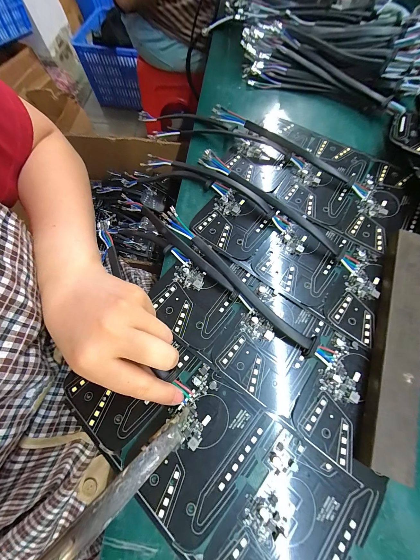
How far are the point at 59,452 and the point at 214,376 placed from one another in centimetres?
15.8

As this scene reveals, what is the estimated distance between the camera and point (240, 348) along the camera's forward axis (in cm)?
19.5

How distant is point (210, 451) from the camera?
167 mm

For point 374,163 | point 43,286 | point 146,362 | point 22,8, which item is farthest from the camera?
point 22,8

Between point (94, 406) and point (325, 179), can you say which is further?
point (325, 179)

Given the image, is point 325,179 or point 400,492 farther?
point 325,179

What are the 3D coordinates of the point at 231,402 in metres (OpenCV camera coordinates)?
(0.017, 0.100, 0.180)

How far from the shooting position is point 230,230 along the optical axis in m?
0.24

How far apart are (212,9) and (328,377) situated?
98.6cm

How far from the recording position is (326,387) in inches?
7.23

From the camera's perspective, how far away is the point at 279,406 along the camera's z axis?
0.583 feet

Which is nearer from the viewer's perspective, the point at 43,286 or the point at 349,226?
the point at 43,286

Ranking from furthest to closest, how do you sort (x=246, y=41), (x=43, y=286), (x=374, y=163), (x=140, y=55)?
(x=140, y=55) → (x=246, y=41) → (x=374, y=163) → (x=43, y=286)

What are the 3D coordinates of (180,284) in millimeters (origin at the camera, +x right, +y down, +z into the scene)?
(-29, 4, 217)

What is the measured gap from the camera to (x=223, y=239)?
0.766 feet

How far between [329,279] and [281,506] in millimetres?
185

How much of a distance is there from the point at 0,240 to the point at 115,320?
3.88 inches

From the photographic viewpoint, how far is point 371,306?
20.9 centimetres

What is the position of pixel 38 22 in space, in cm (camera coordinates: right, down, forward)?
(-88.7, -132.6, 113.7)

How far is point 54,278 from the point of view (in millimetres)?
170

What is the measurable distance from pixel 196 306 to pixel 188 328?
0.02 m

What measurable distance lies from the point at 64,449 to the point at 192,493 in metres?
0.13

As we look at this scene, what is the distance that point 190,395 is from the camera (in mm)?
182
